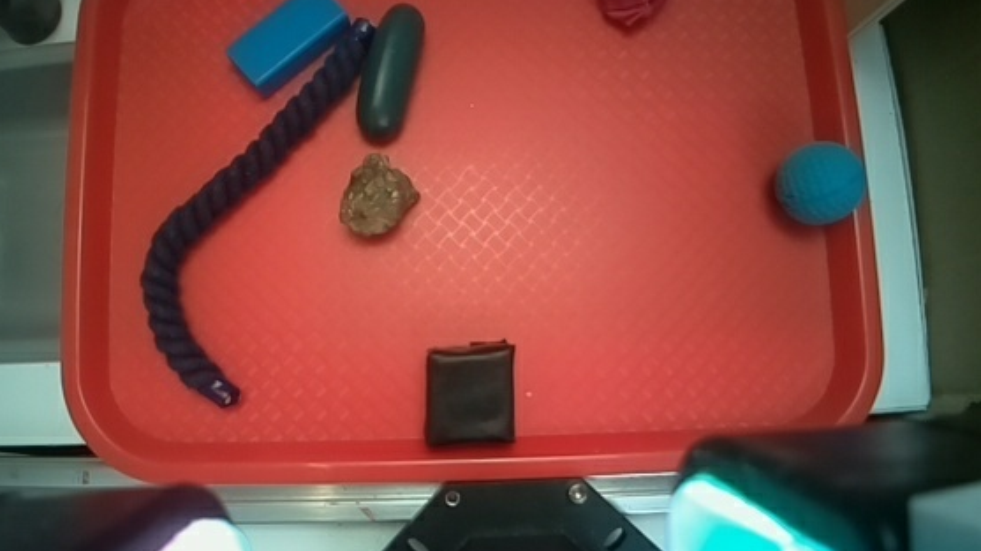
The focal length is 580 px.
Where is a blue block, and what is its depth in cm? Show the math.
Pixel: (305, 27)
Edge pixels: (245, 74), (335, 1)
Size in pixels = √((335 − 245)² + (74 − 1)²) = 116 px
Physical size ≈ 6.0 cm
Depth = focal length × physical size ÷ size in pixels = 580 × 6.0 ÷ 116 = 30.0 cm
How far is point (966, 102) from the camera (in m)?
0.271
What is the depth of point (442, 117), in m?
0.304
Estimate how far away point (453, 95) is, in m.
0.305
